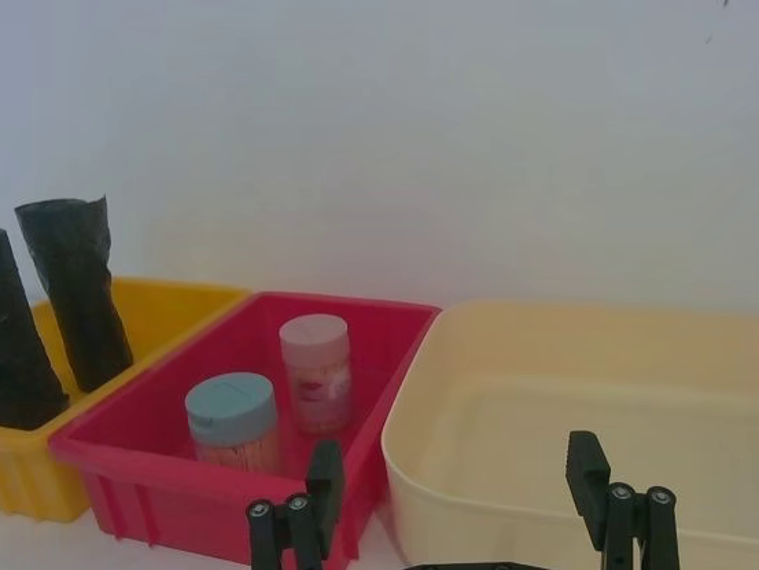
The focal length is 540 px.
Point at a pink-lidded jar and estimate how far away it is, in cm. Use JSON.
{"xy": [314, 342], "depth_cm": 38.0}
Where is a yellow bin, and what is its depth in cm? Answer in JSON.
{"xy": [162, 312], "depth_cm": 53.7}
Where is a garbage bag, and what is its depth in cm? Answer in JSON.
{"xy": [65, 230], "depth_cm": 41.3}
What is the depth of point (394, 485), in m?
0.261
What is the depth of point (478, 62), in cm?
43.3
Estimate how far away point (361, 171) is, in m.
0.501
